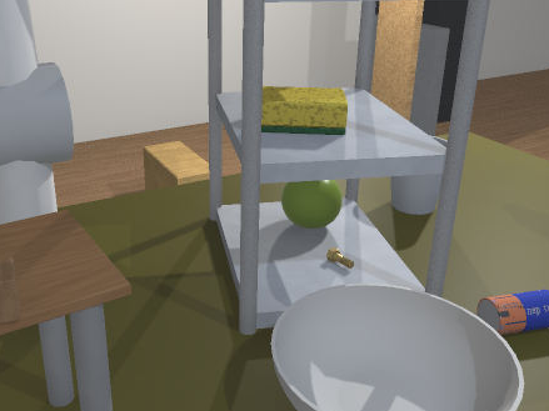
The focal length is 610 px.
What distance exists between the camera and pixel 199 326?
0.55 m

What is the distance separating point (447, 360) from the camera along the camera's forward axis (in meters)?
0.50

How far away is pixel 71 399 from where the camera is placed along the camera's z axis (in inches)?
17.88

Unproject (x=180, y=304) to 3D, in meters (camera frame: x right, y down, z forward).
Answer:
(-0.090, 0.094, 0.575)

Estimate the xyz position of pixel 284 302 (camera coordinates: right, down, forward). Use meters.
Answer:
(0.008, 0.088, 0.556)

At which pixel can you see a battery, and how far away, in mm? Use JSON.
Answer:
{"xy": [520, 311], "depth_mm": 543}

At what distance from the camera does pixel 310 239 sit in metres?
0.67

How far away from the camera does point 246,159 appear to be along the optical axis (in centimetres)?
46.8

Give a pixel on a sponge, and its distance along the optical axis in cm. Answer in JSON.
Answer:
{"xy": [304, 110], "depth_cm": 54.0}

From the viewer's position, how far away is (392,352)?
0.51 m

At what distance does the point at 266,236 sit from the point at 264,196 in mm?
144

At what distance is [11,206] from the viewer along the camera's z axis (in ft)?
1.68

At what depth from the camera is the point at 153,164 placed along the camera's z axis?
2224mm

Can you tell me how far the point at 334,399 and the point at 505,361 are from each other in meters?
0.13
